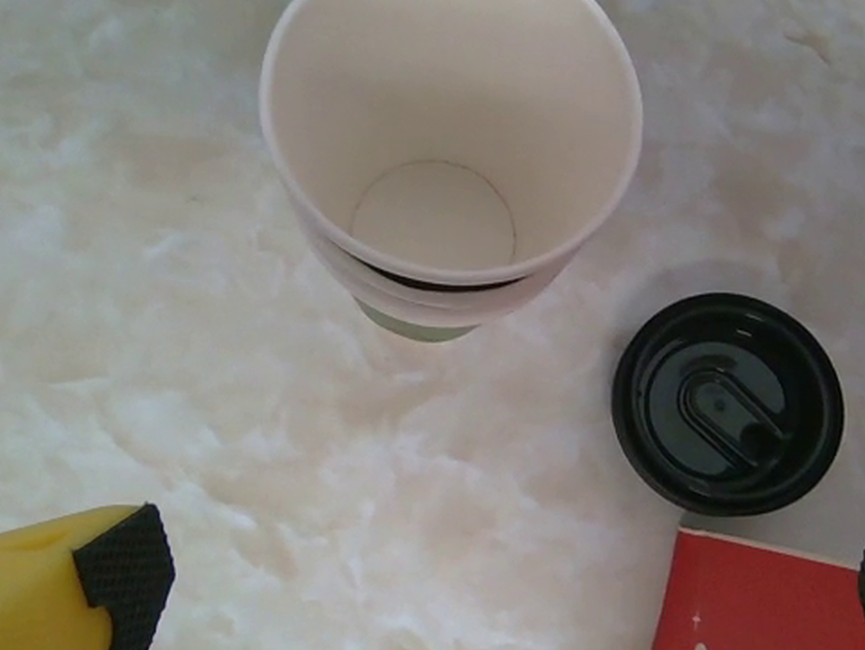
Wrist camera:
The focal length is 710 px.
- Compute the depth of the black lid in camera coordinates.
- about 297 mm
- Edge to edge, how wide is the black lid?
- about 93 mm
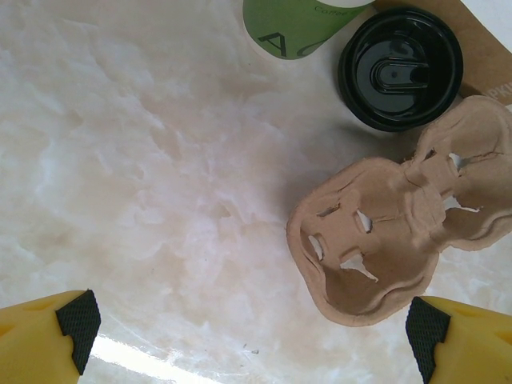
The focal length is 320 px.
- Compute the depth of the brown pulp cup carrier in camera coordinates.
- about 246 mm
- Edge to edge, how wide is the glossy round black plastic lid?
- about 93 mm
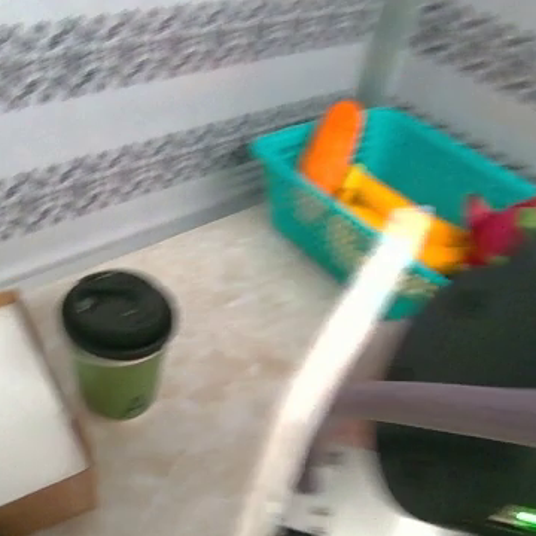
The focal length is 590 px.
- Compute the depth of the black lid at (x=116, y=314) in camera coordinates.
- about 430 mm
